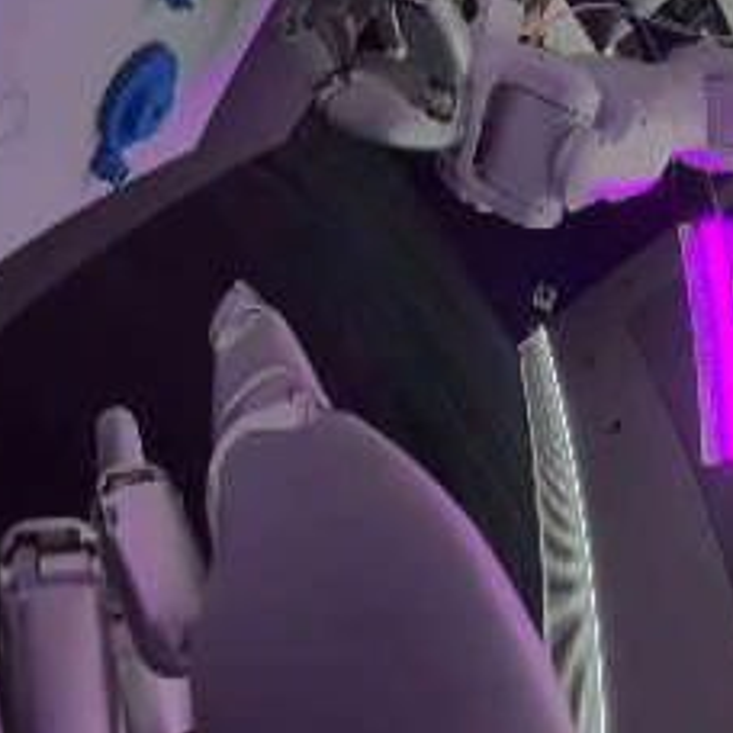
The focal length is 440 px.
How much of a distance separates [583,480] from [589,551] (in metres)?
0.343

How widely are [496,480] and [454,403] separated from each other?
0.341 m

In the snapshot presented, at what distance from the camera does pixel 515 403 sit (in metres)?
2.591

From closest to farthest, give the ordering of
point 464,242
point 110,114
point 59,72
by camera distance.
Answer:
point 59,72
point 110,114
point 464,242

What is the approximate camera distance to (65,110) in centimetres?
18.1

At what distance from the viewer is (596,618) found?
1463mm

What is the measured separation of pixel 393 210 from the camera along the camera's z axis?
2424 mm

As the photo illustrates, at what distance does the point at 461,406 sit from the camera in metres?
1.955

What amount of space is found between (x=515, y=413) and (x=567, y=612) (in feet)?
3.602

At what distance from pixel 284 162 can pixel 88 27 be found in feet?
5.525

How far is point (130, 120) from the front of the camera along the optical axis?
0.744ft

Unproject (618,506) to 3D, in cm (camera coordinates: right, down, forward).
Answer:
(112.0, 42.0, 173.9)

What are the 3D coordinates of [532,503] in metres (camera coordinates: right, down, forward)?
(0.867, 0.518, 2.152)

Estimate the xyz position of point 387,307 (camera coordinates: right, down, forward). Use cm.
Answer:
(8.8, -19.5, 181.4)

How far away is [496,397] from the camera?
236.1 cm

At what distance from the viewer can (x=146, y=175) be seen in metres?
0.360

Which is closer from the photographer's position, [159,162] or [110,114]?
[110,114]

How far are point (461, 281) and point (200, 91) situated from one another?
257.0cm

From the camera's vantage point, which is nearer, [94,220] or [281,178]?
[94,220]

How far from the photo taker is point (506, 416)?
7.718ft

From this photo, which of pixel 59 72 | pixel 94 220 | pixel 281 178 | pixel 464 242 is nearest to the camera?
pixel 59 72

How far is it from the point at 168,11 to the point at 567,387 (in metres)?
2.650

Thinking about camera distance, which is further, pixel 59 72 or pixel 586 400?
pixel 586 400
